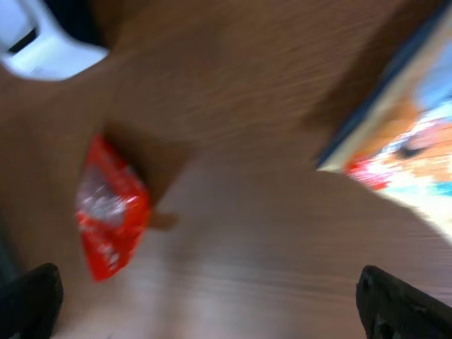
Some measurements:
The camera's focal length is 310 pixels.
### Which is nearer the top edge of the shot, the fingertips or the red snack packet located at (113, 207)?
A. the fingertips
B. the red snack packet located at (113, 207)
B

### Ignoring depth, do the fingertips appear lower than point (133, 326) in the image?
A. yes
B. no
B

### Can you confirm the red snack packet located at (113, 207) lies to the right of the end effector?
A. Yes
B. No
B

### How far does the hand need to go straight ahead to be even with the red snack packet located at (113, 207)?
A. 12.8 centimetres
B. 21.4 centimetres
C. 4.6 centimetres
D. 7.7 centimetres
B

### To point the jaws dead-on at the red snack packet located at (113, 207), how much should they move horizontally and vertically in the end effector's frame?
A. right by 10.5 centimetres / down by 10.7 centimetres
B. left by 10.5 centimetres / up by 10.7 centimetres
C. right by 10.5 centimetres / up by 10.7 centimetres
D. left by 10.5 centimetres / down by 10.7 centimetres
D

